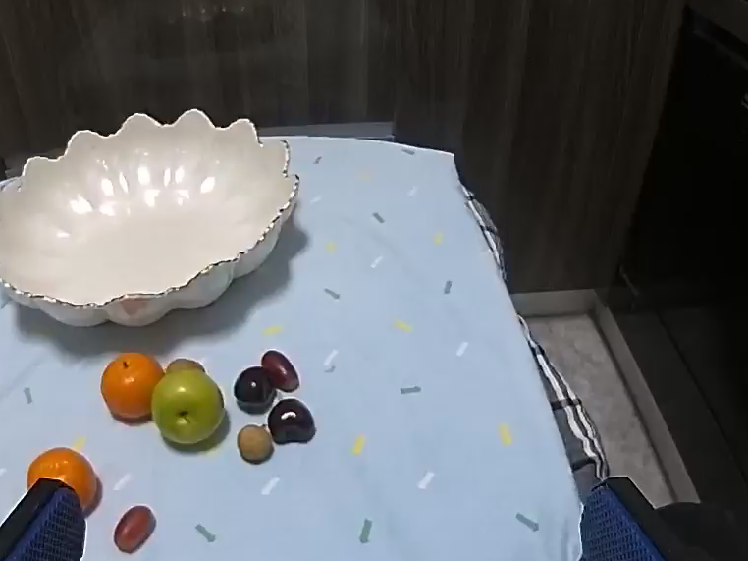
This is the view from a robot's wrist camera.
**Sorting the image centre and the green apple by x descending, which comes first, the object or the centre?**
the centre

**If the photo were read like a map with north at the top, which of the red grape at (134, 527) or the green apple would be further north?**
the green apple

